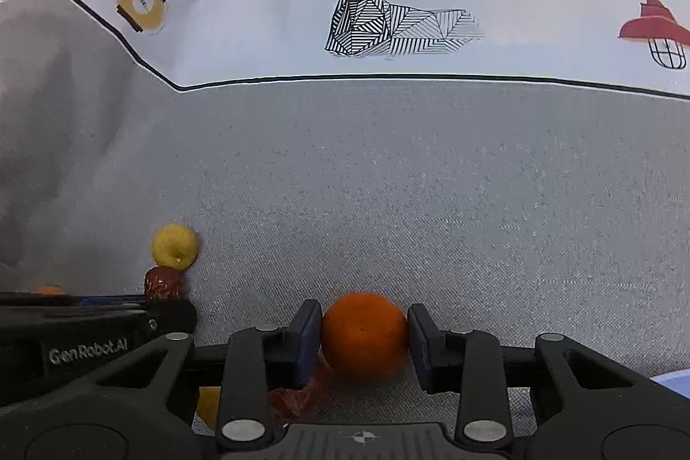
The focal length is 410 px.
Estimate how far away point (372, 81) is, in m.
0.282
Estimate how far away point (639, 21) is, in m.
0.246
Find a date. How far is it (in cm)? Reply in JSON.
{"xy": [164, 282], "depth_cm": 19.3}
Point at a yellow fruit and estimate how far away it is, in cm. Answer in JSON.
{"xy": [175, 246], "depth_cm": 20.6}
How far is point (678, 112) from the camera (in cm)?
21.0
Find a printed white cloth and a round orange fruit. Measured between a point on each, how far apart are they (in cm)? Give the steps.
Printed white cloth: at (534, 29), depth ~ 27.5 cm
Round orange fruit: at (364, 331), depth ~ 13.7 cm
Offset in the image plane ~ 22.4 cm
Depth offset = 27.5 - 13.7 = 13.8 cm
Straight-line distance = sqrt(offset in the image plane**2 + depth offset**2) = sqrt(22.4**2 + 13.8**2) = 26.3 cm
